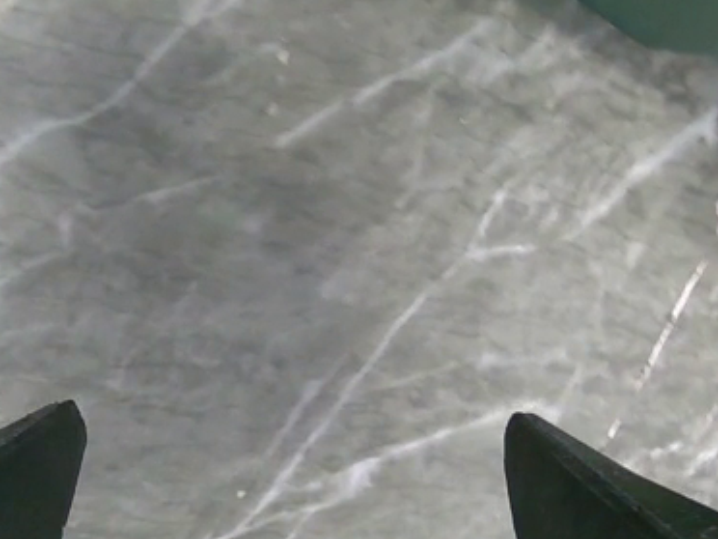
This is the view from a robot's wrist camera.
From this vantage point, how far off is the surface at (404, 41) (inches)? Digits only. 9.8
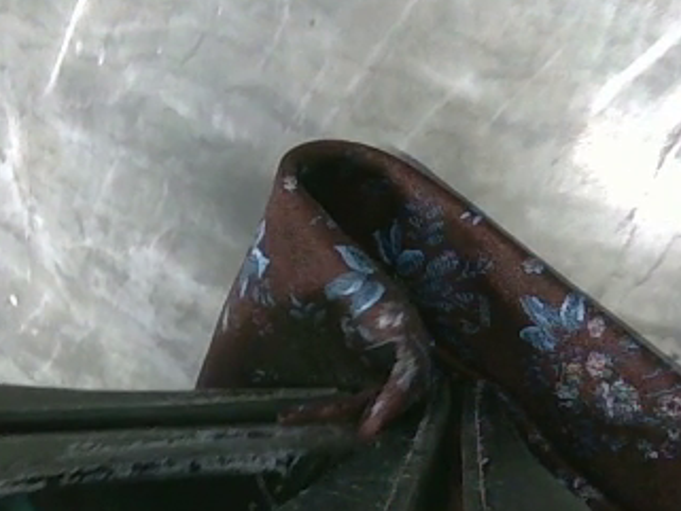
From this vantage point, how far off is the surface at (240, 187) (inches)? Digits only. 7.1
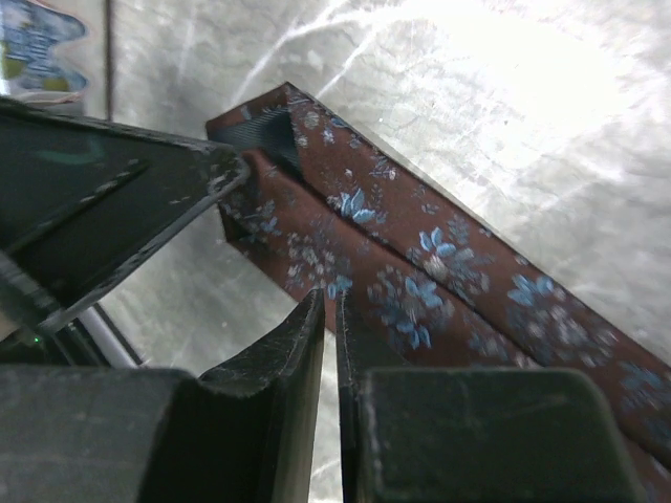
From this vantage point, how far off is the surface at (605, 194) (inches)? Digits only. 4.6
